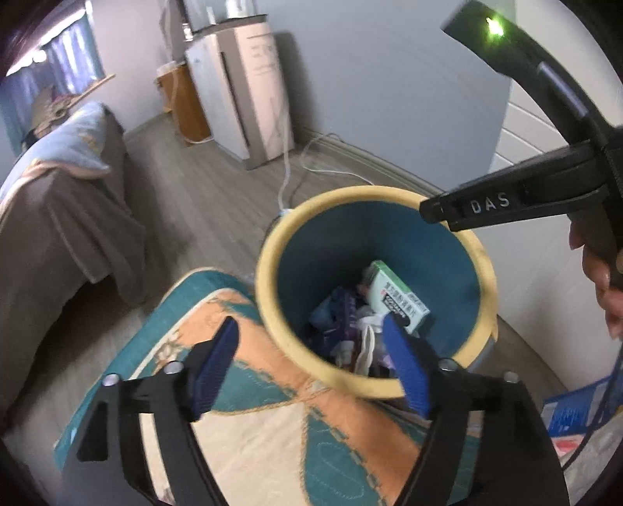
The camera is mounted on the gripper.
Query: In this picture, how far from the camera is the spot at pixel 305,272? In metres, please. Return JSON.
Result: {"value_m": 0.321}
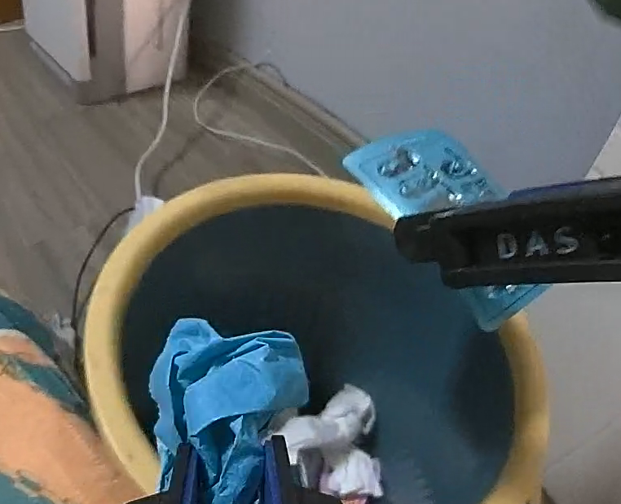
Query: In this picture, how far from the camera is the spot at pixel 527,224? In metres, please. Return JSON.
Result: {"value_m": 0.108}
